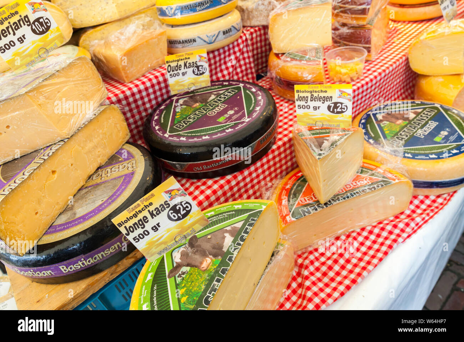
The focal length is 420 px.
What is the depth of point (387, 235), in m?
0.935
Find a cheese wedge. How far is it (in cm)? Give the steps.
Position in the image: (342, 207)
Edge pixels: (281, 218), (411, 187)
Apparent span = sqrt((411 - 281)^2 + (218 - 187)^2) = 134 px
True span ≈ 29.9 cm
Depth = focal length * true span / apparent span = 420 * 29.9 / 134 = 93.7 cm
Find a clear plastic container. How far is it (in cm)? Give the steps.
Position in the image: (346, 63)
Edge pixels: (328, 73), (367, 52)
Apparent span = sqrt((367 - 328)^2 + (73 - 52)^2) = 44 px
True span ≈ 11.9 cm
Depth = focal length * true span / apparent span = 420 * 11.9 / 44 = 113.6 cm
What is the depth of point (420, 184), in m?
0.991
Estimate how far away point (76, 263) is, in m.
0.756
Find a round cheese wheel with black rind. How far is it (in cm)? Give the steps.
Position in the image: (213, 129)
Edge pixels: (148, 145), (277, 112)
Apparent span = sqrt((277 - 148)^2 + (145 - 112)^2) = 133 px
True span ≈ 29.5 cm
Depth = focal length * true span / apparent span = 420 * 29.5 / 133 = 93.2 cm
